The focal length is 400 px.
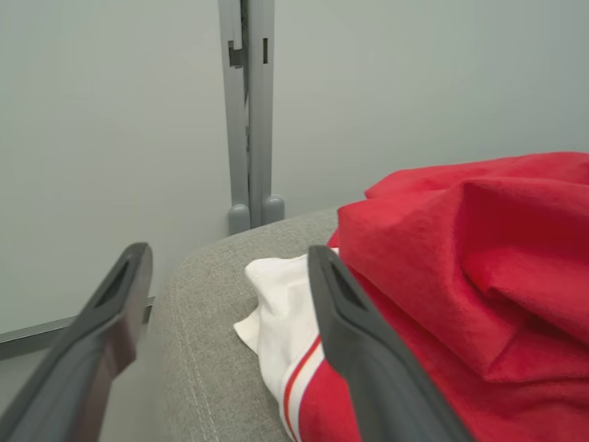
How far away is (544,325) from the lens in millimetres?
174

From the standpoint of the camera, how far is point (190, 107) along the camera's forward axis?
1.884 feet

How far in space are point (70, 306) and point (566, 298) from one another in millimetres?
692

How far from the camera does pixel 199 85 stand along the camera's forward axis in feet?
1.852

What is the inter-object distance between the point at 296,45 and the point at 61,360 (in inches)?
24.17

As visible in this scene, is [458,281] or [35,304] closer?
[458,281]

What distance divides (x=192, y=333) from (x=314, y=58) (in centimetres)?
48.2

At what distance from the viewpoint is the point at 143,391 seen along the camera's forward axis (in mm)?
614

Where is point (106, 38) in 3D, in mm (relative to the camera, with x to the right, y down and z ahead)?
(-244, -242, 478)

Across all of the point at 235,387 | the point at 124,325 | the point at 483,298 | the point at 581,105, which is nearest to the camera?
the point at 124,325

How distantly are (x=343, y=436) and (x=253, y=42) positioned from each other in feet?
1.771

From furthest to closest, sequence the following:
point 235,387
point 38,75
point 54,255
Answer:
1. point 54,255
2. point 38,75
3. point 235,387

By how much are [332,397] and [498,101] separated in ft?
2.649

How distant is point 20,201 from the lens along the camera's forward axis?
1.691 ft

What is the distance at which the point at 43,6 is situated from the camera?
0.428m

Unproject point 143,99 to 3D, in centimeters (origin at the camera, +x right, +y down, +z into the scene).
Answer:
(-21.5, -17.6, 53.5)

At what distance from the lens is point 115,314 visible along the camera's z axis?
0.260ft

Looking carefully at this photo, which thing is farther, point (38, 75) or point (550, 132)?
point (550, 132)

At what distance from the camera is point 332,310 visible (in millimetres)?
89

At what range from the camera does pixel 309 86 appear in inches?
25.46

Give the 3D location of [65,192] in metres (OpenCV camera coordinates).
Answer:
(-0.345, -0.043, 0.542)

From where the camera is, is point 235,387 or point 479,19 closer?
point 235,387

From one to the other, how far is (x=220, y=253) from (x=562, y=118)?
34.73 inches
